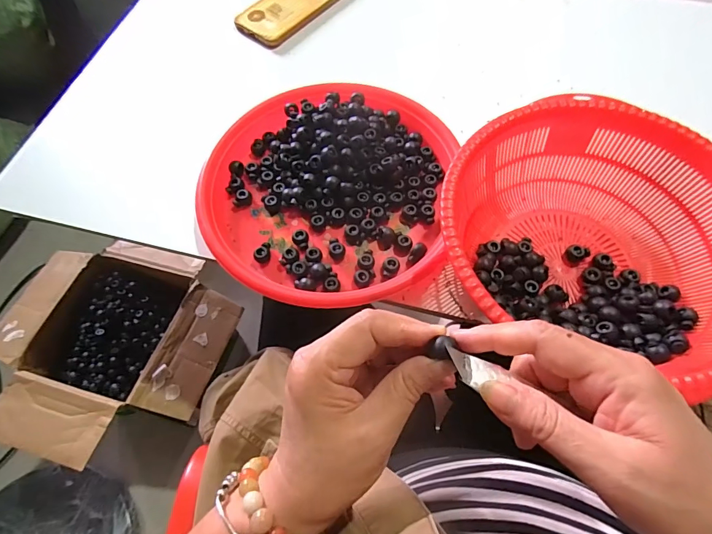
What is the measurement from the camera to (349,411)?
204mm

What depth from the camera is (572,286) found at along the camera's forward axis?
36.0 cm

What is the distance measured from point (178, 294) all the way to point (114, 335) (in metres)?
0.107

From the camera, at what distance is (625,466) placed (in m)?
0.158

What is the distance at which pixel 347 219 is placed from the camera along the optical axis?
15.55 inches

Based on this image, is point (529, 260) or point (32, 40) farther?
point (32, 40)

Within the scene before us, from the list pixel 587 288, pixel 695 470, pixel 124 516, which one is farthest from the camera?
pixel 124 516

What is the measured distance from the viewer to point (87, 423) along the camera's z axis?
0.543m

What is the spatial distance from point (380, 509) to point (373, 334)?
0.399 ft

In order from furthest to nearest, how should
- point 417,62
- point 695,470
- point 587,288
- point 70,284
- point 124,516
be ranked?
point 124,516 > point 70,284 > point 417,62 > point 587,288 > point 695,470

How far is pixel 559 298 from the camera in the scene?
34.7 cm

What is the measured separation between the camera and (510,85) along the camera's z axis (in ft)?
1.556

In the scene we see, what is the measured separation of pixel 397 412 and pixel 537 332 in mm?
78

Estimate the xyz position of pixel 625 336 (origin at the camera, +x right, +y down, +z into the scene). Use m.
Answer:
(0.204, 0.052, 0.314)

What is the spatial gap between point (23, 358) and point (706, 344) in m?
0.770

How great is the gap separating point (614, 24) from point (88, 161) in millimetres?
666

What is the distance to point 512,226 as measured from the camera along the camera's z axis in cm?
38.6

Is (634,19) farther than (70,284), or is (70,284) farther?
(70,284)

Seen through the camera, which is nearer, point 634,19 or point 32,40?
point 634,19

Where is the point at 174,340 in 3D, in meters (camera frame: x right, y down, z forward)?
(-0.263, 0.106, 0.601)

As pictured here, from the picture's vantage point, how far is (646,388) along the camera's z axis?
0.169m

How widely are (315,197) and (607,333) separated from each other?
269 millimetres

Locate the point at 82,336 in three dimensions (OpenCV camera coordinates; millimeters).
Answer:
(-403, 103, 613)
